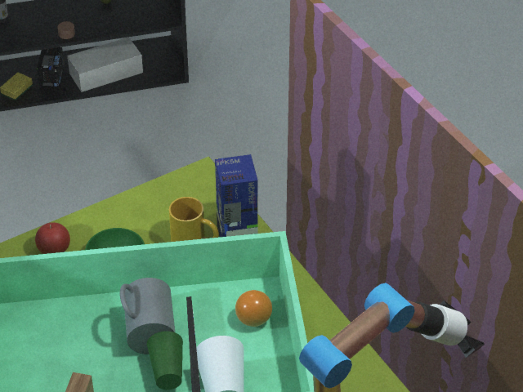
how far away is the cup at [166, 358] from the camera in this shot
It's roughly 8.3 feet from the lens.
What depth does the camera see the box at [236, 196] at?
Close to 8.9 feet.
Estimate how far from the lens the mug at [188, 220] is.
About 9.3 feet from the camera.
